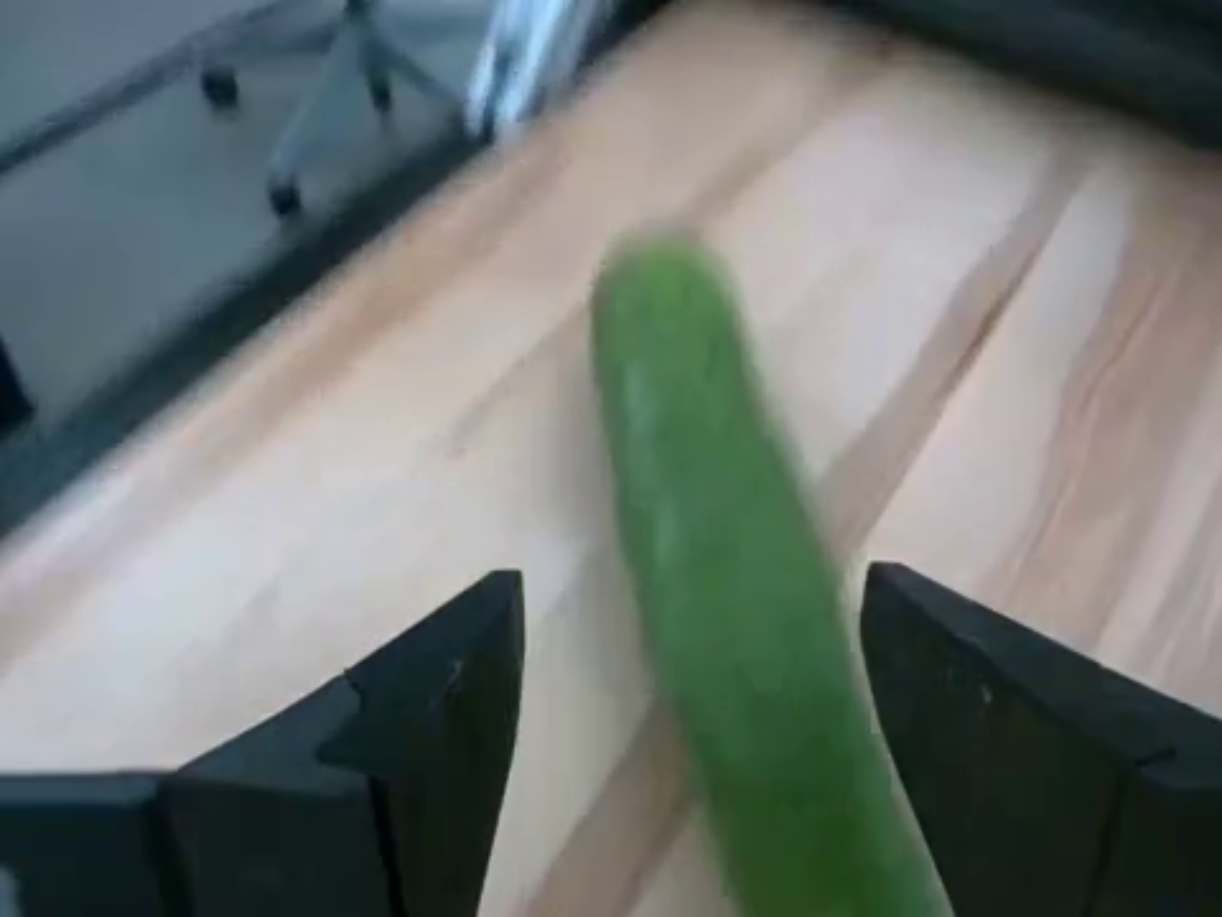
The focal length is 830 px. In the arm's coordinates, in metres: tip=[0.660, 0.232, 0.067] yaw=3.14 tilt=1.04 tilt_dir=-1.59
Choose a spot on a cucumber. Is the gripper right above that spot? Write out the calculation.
Cucumber: at (714, 574)
Spot straight below the gripper: (673, 682)
Gap right in the image ~ 0.007 m
Gap up in the image ~ 0.016 m
Image right, in the arm's axes = (cos(yaw), sin(yaw)) = (cos(3.14), sin(3.14)) = (-1.000, 0.002)
Image up, in the arm's axes = (-sin(yaw), cos(yaw)) = (-0.002, -1.000)
Move = gap right * image right + gap up * image up = 0.007 * (-1.000, 0.002) + 0.016 * (-0.002, -1.000) = (-0.007, -0.016) m
New position = tip + move = (0.660, 0.232) + (-0.007, -0.016) = (0.653, 0.216) m
Length of the move = sqrt((-0.007)**2 + (-0.016)**2) = 0.017 m
Lined up (within 0.02 m)? 0.017 < 0.02, so yes
